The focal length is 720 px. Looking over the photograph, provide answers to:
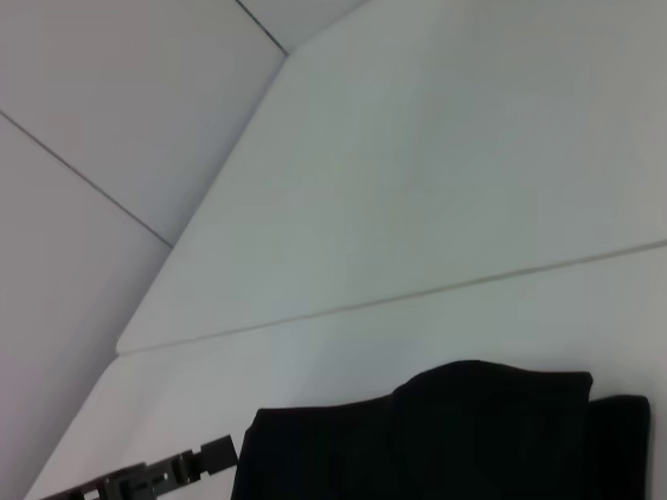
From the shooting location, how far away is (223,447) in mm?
525

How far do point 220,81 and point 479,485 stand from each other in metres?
0.830

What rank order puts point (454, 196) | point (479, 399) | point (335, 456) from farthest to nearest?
point (454, 196)
point (335, 456)
point (479, 399)

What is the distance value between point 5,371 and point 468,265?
60.0cm

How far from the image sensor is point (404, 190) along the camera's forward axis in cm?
62.7

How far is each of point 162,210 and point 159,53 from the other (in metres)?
0.217

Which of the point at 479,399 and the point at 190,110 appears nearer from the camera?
the point at 479,399

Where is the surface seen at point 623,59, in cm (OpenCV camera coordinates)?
(21.2, -13.9, 52.3)

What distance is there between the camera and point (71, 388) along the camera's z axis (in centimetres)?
89.2

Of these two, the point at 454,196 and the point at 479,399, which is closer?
the point at 479,399

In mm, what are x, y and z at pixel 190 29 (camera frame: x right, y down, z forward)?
(-205, -316, 1040)

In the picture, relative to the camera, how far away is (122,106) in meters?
0.964

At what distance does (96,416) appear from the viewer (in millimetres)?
786

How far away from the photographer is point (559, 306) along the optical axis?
16.26 inches

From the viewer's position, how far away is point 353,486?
16.78 inches

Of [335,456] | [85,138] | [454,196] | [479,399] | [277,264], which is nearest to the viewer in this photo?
[479,399]

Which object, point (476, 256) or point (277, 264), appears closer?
point (476, 256)

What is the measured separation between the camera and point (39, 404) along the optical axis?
86.6cm

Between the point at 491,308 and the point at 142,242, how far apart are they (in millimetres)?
626

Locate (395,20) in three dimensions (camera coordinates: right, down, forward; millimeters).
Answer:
(79, -293, 917)

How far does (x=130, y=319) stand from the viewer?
35.45 inches

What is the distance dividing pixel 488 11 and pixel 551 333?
44.9 cm

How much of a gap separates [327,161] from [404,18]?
24.4 cm
